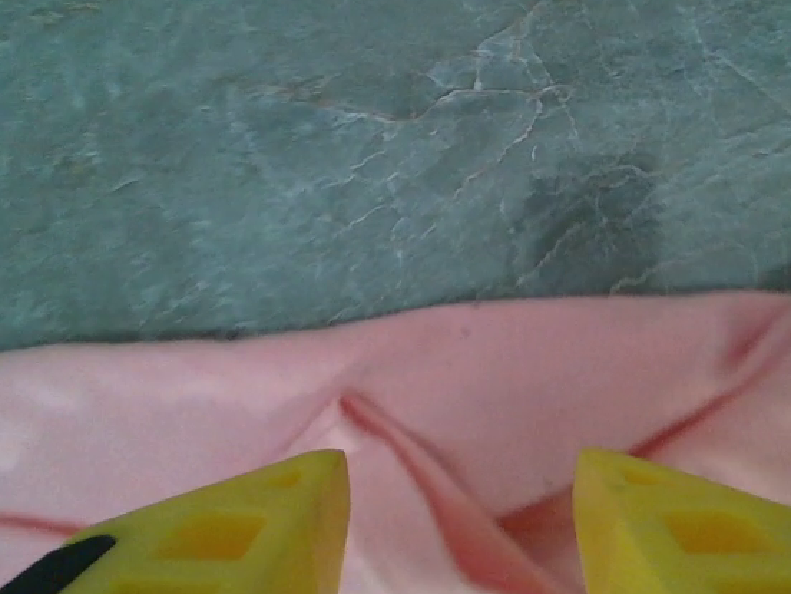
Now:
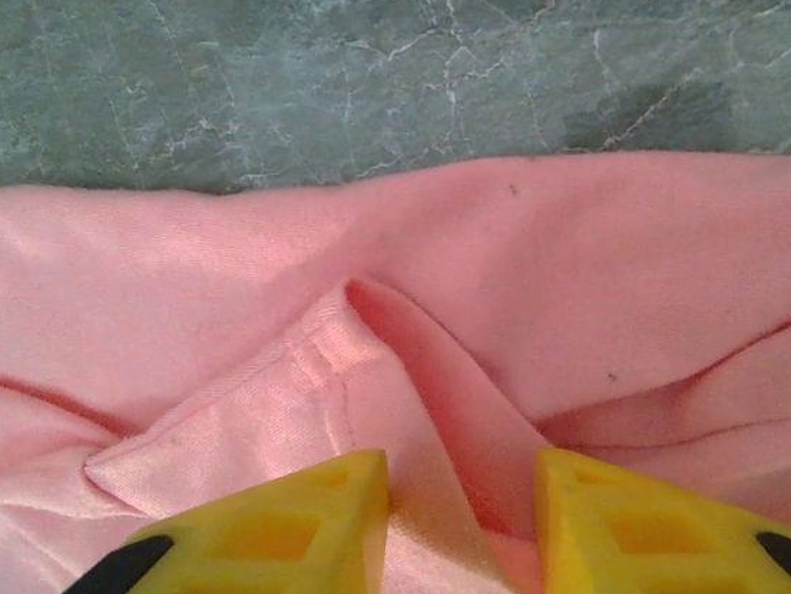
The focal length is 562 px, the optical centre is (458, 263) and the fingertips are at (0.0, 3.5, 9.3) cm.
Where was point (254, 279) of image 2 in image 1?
[261, 409]
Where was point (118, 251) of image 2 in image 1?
[141, 396]
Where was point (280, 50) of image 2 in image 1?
[261, 225]
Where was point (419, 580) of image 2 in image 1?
out of view
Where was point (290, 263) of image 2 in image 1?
[291, 394]
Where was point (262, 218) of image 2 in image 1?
[266, 361]
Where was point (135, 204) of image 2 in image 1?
[156, 355]
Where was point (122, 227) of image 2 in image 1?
[145, 375]
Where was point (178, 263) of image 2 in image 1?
[195, 401]
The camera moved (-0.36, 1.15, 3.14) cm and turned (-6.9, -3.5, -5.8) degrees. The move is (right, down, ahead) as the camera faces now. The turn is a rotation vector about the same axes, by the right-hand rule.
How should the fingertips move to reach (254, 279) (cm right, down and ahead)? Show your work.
Match in image 1: (261, 409)
Lens distortion: small
Without the rotation = (261, 409) rotated by (6.9, 3.5, 5.8) degrees = (293, 319)
Parallax in y = 319 − 279 = 40 px
Pixels from centre = 319 − 263 = 56 px
Depth = (focal length × move down − pixels from centre × move ahead) / parallax = (562 × 1.15 − 56 × 3.14) / 40 = (646.3 − 175.84) / 40 = 470.46 / 40 = 11.8 cm
Right of the camera = (x − centre x) × depth / focal length = (254 − 458) × 11.8 / 562 = -4.3 cm
Down from the camera = (y − centre y) × depth / focal length = (279 − 263) × 11.8 / 562 = 0.3 cm
From the fingertips = (right, down, depth) − fingertips = (-4.3, 0.3, 11.8) − (0.0, 3.5, 9.3) = (-4.3, -3.2, 2.5) cm
Is that point where the fingertips would close? no
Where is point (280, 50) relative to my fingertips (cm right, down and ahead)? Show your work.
Match in image 1: (261, 225)
Lens distortion: small
Without the rotation = (261, 225) rotated by (6.9, 3.5, 5.8) degrees = (304, 139)
Parallax in y = 139 − 50 = 89 px
Pixels from centre = 139 − 263 = -124 px
Depth = (focal length × move down − pixels from centre × move ahead) / parallax = (562 × 1.15 − (-124) × 3.14) / 89 = (646.3 − (-389.36)) / 89 = 1035.66 / 89 = 11.6 cm
Right of the camera = (x − centre x) × depth / focal length = (280 − 458) × 11.6 / 562 = -3.7 cm
Down from the camera = (y − centre y) × depth / focal length = (50 − 263) × 11.6 / 562 = -4.4 cm
From the fingertips = (right, down, depth) − fingertips = (-3.7, -4.4, 11.6) − (0.0, 3.5, 9.3) = (-3.7, -7.9, 2.3) cm
Is that point where the fingertips would close? no
